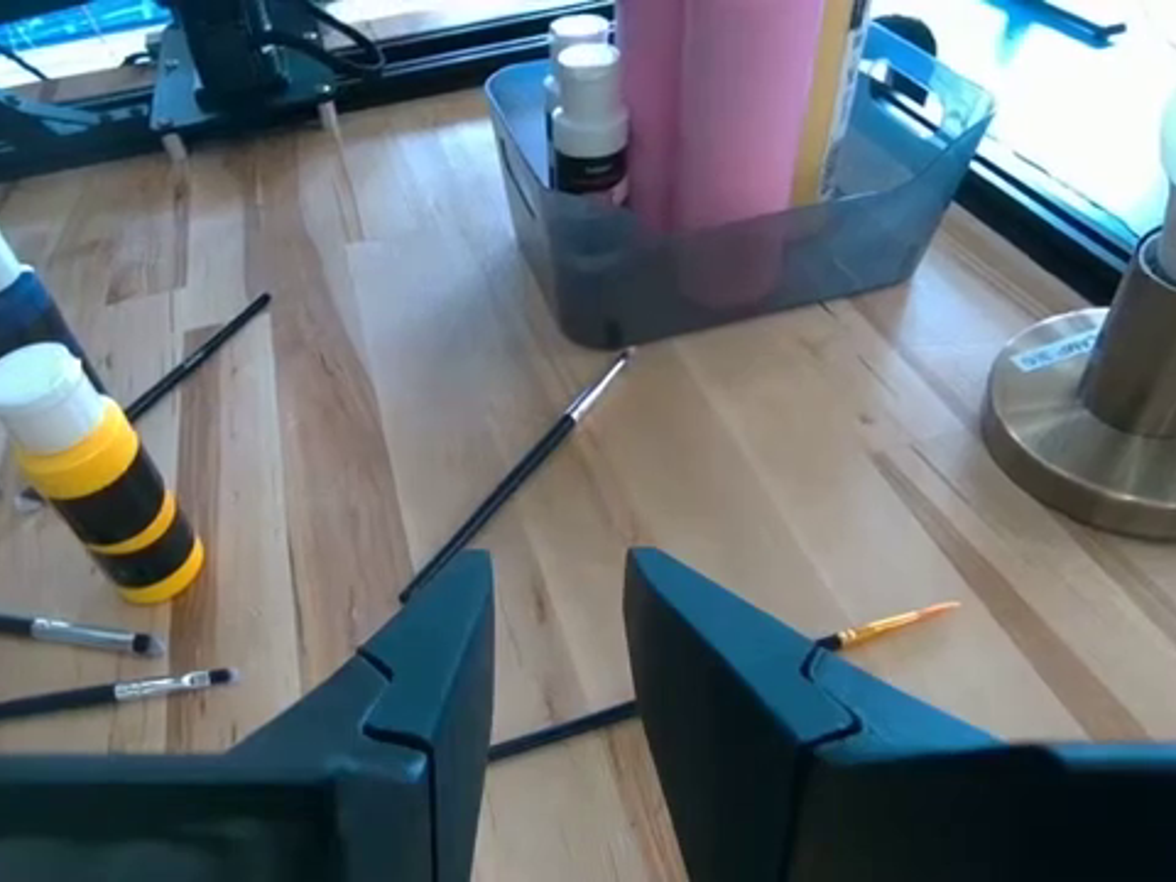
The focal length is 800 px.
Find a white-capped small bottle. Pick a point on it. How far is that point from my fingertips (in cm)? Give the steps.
Where the fingertips would meet: pixel (573, 577), depth ≈ 10.9 cm
White-capped small bottle: pixel (591, 113), depth ≈ 33.1 cm
Forward = object depth − fingertip depth = 33.1 − 10.9 = 22.2 cm
Right of the fingertips ≈ 2.9 cm
Down from the fingertips ≈ -15.5 cm
Distance = √(forward² + right² + down²) = √(22.2² + 2.9² + (-15.5)²) = 27.2 cm
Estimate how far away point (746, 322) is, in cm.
36.5
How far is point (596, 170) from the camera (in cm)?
34.4
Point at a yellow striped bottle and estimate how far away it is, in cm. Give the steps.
Pixel: (91, 474)
Edges: (49, 500), (141, 444)
Apparent size = √((141 − 49)² + (500 − 444)²) = 108 px
Real size ≈ 3.2 cm
Distance = focal length × real size / apparent size = 800 × 3.2 / 108 = 23.7 cm
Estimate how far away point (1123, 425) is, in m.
0.271
